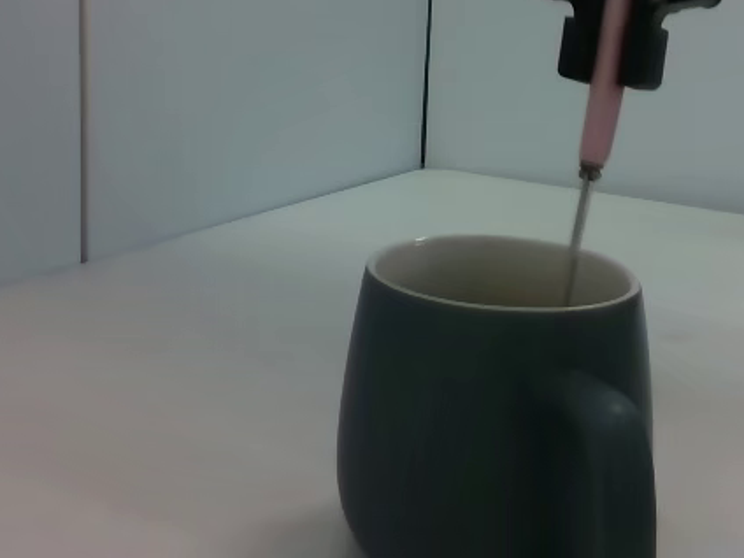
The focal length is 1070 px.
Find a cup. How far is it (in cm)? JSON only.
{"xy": [495, 437], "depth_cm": 26.5}
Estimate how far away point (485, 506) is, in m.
0.266
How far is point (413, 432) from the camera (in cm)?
27.7
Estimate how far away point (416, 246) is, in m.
0.336
